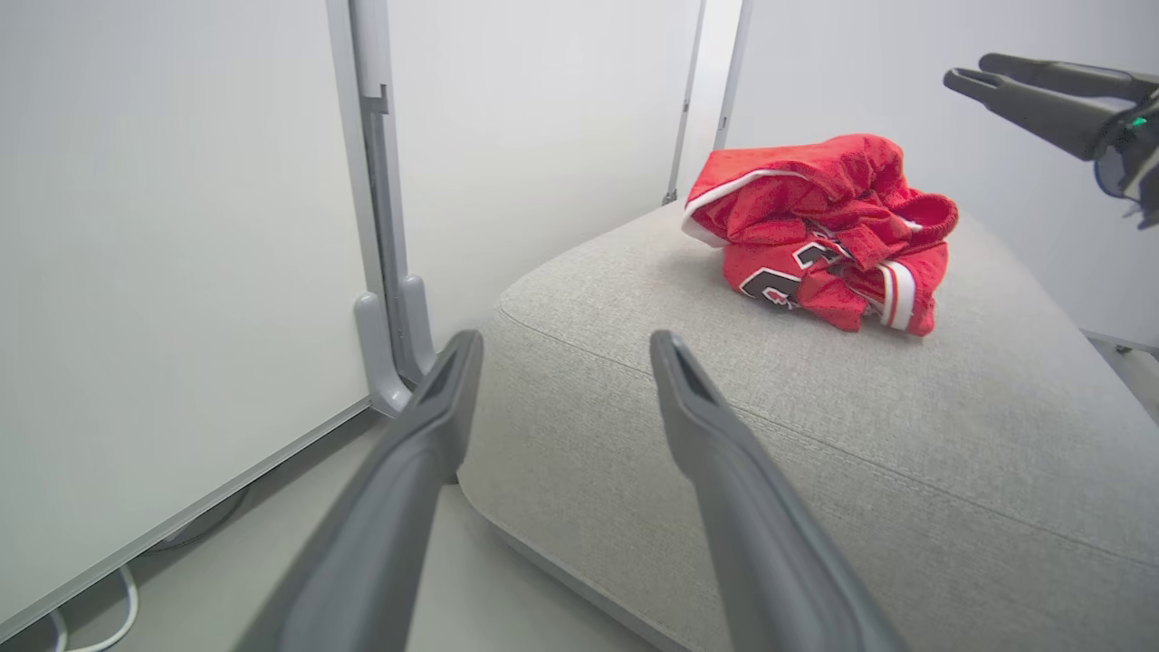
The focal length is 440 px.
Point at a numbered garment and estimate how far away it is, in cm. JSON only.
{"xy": [830, 234], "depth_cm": 33.7}
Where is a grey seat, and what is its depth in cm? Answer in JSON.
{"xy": [960, 442], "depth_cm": 25.4}
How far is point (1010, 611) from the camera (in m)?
0.217
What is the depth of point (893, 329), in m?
0.338
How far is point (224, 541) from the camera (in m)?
0.524
